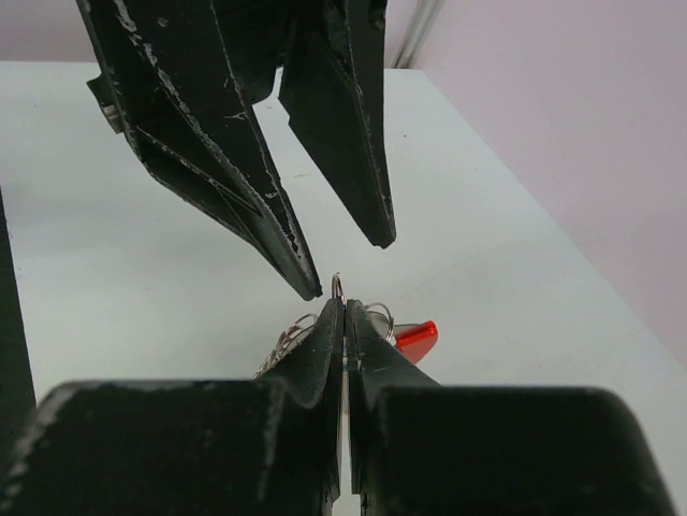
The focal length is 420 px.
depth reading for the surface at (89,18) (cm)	10
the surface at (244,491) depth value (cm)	3
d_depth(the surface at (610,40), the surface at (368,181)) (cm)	41
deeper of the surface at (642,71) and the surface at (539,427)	surface at (642,71)
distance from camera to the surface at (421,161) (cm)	66
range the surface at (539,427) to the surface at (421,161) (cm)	66
